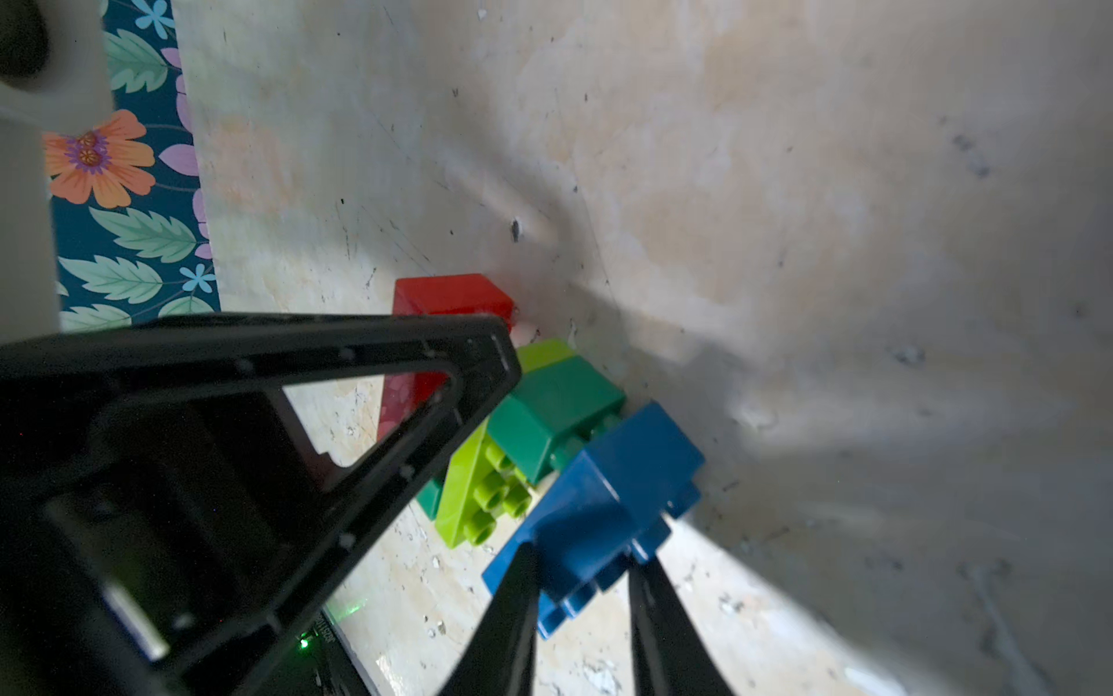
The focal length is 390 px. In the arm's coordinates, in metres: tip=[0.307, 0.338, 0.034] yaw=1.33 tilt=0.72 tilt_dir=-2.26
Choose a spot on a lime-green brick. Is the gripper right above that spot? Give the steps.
Lime-green brick: at (475, 500)
Spot straight below the gripper: (576, 560)
Offset right in the image ≈ -0.030 m
Offset up in the image ≈ 0.006 m
Image right, in the arm's axes = (cos(yaw), sin(yaw)) = (cos(1.33), sin(1.33)) = (0.238, 0.971)
Image up, in the arm's axes = (-sin(yaw), cos(yaw)) = (-0.971, 0.238)
Move = offset right * image right + offset up * image up = -0.030 * (0.238, 0.971) + 0.006 * (-0.971, 0.238) = (-0.013, -0.028) m
Target = tip + move = (0.307, 0.338) + (-0.013, -0.028) = (0.294, 0.310) m
Distance to move = sqrt((-0.013)^2 + (-0.028)^2) = 0.031 m
Lined up (within 0.02 m)? 0.031 >= 0.02, so no
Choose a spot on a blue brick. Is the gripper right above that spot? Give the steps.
Blue brick: at (608, 500)
Spot straight below the gripper: (576, 560)
Offset right in the image ≈ 0.013 m
Offset up in the image ≈ 0.022 m
Image right, in the arm's axes = (cos(yaw), sin(yaw)) = (cos(1.33), sin(1.33)) = (0.238, 0.971)
Image up, in the arm's axes = (-sin(yaw), cos(yaw)) = (-0.971, 0.238)
Move = offset right * image right + offset up * image up = 0.013 * (0.238, 0.971) + 0.022 * (-0.971, 0.238) = (-0.018, 0.018) m
Target = tip + move = (0.307, 0.338) + (-0.018, 0.018) = (0.289, 0.356) m
Distance to move = sqrt((-0.018)^2 + 0.018^2) = 0.025 m
Lined up (within 0.02 m)? 0.025 >= 0.02, so no
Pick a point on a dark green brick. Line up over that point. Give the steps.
Dark green brick: at (553, 410)
Spot straight below the gripper: (576, 560)
Offset right in the image ≈ -0.007 m
Offset up in the image ≈ 0.033 m
Image right, in the arm's axes = (cos(yaw), sin(yaw)) = (cos(1.33), sin(1.33)) = (0.238, 0.971)
Image up, in the arm's axes = (-sin(yaw), cos(yaw)) = (-0.971, 0.238)
Move = offset right * image right + offset up * image up = -0.007 * (0.238, 0.971) + 0.033 * (-0.971, 0.238) = (-0.034, 0.001) m
Target = tip + move = (0.307, 0.338) + (-0.034, 0.001) = (0.273, 0.339) m
Distance to move = sqrt((-0.034)^2 + 0.001^2) = 0.034 m
Lined up before the move (within 0.02 m)? 0.034 >= 0.02, so no
